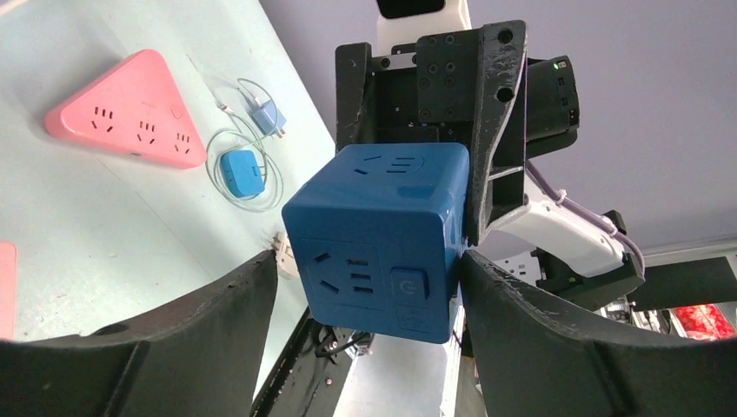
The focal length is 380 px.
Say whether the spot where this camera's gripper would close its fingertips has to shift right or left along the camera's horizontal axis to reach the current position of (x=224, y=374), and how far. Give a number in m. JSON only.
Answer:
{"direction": "left", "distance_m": 0.036}

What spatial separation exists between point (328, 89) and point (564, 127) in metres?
0.59

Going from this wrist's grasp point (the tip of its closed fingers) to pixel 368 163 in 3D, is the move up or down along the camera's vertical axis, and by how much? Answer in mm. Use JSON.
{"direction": "up", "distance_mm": 37}

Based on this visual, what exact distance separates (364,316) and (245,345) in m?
0.05

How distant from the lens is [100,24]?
413mm

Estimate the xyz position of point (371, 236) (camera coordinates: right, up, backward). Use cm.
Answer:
(0.0, -0.9, -12.5)

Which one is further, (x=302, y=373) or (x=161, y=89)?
(x=302, y=373)

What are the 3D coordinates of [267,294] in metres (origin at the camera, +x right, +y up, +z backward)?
(-0.037, -0.031, -0.134)

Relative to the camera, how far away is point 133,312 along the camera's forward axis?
14.58 inches

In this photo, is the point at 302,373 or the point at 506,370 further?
the point at 302,373

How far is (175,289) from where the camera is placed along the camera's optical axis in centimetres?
41.4

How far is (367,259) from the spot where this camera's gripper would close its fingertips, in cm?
1.9

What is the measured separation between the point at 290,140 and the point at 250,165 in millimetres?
143

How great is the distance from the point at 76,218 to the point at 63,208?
0.01 m

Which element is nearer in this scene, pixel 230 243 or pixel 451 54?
pixel 451 54

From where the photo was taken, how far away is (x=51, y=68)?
0.36 metres

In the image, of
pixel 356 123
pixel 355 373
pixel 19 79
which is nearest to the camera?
pixel 356 123

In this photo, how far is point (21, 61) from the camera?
1.117ft

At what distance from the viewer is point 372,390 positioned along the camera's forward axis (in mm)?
693

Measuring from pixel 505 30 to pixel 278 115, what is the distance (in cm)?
47.8

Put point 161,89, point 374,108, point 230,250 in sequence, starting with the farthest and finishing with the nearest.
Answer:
point 230,250 → point 161,89 → point 374,108

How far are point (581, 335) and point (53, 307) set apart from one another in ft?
1.32

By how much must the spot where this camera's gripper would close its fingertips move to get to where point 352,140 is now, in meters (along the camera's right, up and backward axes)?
(-0.009, 0.056, -0.054)

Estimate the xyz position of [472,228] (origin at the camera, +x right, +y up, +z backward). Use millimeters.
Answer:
(41, -8, -153)

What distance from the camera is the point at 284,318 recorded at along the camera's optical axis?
551 mm

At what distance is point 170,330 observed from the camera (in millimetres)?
72

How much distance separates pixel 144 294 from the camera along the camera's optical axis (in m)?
0.39
